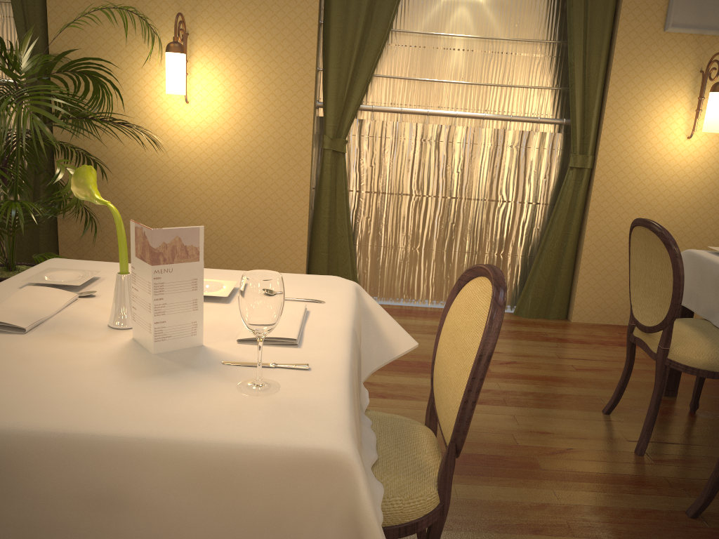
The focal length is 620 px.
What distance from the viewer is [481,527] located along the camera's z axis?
6.70 feet

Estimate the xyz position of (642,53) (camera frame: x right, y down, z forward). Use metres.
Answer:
(1.75, -1.34, 3.86)

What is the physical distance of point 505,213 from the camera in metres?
4.28

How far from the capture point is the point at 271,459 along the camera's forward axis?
3.35ft

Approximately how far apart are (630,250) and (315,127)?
7.24ft

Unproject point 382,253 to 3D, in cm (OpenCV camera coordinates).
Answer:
(16, -11, 434)

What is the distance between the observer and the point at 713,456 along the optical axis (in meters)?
2.60

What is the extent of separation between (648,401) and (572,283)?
134 centimetres

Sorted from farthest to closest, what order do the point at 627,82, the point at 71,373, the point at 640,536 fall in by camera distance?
the point at 627,82 > the point at 640,536 > the point at 71,373

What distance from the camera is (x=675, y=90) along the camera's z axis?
3.91m

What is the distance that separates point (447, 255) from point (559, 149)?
3.38 ft

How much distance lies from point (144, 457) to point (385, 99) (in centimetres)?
349

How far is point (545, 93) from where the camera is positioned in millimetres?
4140

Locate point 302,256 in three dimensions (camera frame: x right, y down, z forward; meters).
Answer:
(-0.38, -0.09, 4.17)

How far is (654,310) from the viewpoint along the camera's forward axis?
8.39 feet

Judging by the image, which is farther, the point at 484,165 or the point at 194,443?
the point at 484,165

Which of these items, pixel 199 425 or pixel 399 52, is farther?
pixel 399 52

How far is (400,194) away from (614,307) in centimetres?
166

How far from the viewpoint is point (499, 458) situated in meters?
2.47

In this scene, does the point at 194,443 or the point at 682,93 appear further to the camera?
the point at 682,93

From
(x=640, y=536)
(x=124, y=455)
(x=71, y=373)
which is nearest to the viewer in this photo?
(x=124, y=455)

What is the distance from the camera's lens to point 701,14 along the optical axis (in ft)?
12.4

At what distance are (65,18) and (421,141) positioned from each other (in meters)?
2.34
